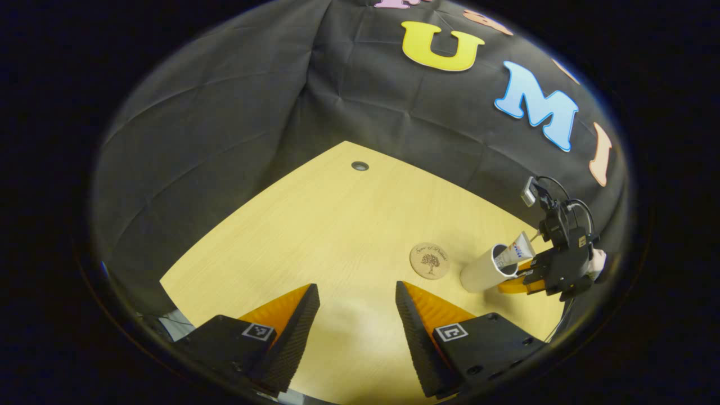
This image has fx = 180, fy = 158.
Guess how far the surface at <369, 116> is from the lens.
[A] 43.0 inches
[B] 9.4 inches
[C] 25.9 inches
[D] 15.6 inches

C

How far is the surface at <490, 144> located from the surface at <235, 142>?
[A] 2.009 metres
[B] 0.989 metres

B

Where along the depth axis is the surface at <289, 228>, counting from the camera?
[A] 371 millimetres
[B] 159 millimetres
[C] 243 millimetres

A

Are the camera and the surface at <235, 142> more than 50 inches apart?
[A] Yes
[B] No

B

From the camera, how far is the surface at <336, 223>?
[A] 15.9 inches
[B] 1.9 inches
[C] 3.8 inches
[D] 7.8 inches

A

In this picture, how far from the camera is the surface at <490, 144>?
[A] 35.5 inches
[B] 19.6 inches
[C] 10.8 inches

B

